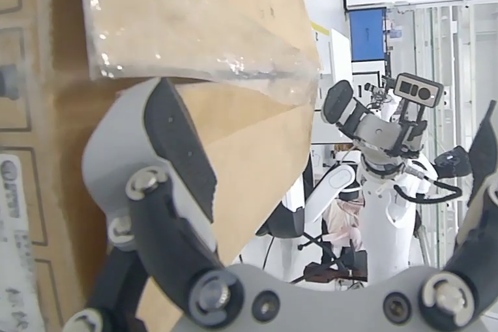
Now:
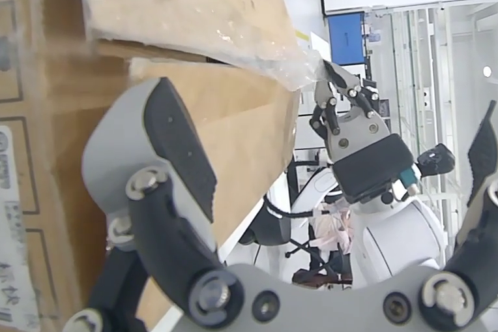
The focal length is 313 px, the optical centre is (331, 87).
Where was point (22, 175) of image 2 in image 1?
[31, 206]
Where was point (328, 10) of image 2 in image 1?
[349, 5]
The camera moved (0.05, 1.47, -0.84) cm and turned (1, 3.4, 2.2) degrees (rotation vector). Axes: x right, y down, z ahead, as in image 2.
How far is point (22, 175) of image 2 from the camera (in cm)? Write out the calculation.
Same point in image 1: (31, 206)
Lens distortion: too large to triangulate
Depth ≈ 9.6 cm
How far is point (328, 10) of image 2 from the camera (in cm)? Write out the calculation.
Same point in image 1: (349, 5)
Lens distortion: small
Without the rotation = (349, 5) rotated by (-1, -3.4, -2.2) degrees = (327, 11)
Parallax in x = 327 - 328 = -1 px, too small to triangulate
Depth ≈ 619.8 cm
